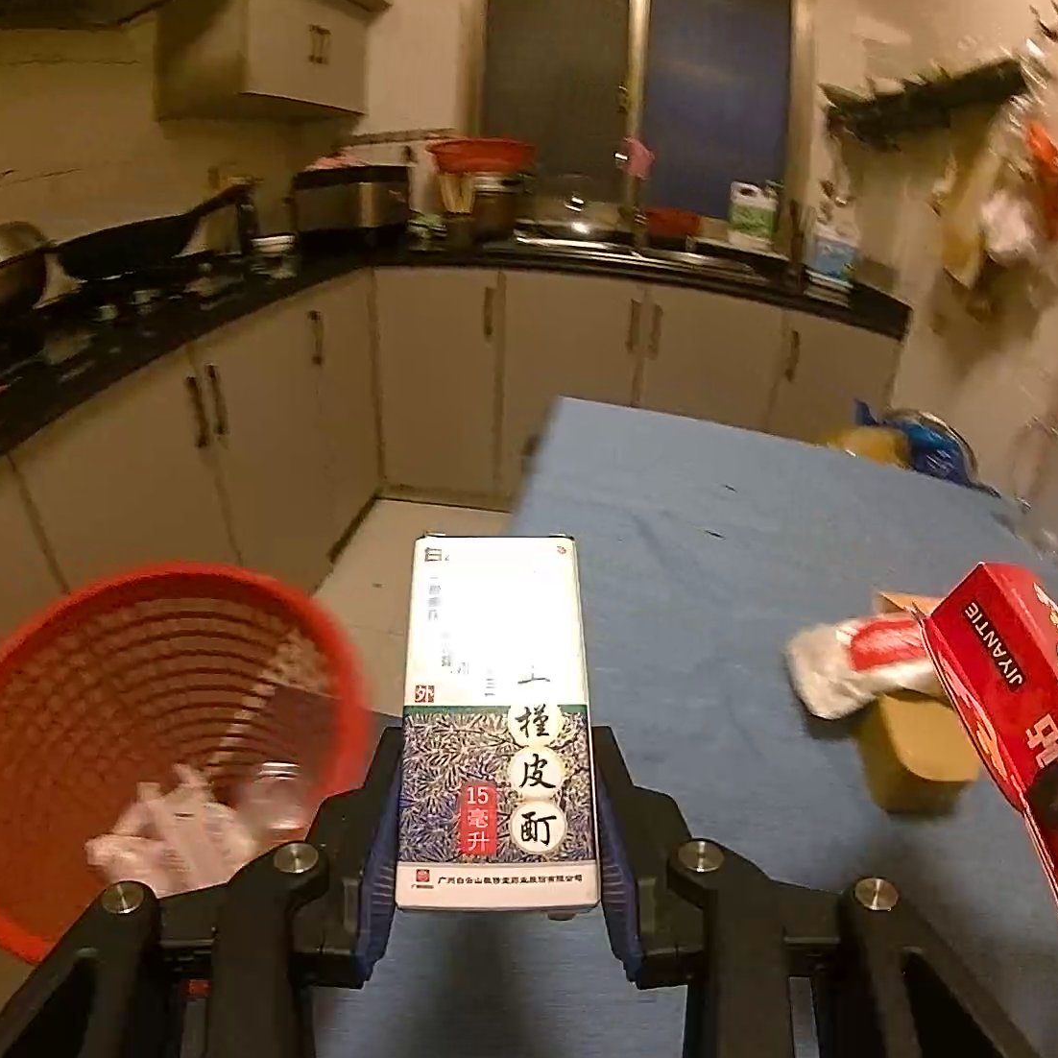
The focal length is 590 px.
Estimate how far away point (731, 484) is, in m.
0.489
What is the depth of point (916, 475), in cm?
55.6
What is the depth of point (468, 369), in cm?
151.6
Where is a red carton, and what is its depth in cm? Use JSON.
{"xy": [996, 604], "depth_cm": 12.3}
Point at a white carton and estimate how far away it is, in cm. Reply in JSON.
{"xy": [494, 829], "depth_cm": 9.3}
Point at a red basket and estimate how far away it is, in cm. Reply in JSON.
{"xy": [223, 673], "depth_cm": 29.9}
